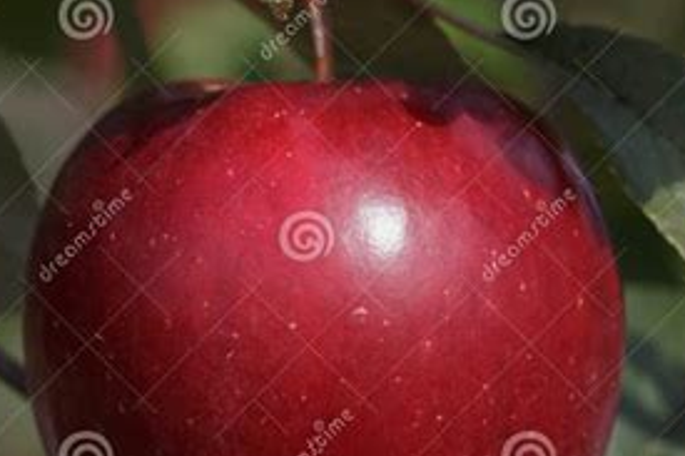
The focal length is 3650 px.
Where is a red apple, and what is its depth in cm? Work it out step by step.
Location: (320, 342)
Edges: (36, 387), (618, 292)
Size in pixels = √((618 − 36)² + (387 − 292)²) = 590 px
Physical size ≈ 7.7 cm
Depth = focal length × physical size / size in pixels = 3650 × 7.7 / 590 = 47.6 cm
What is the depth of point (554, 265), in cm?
47.8
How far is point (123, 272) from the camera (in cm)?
47.2
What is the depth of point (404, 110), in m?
0.474
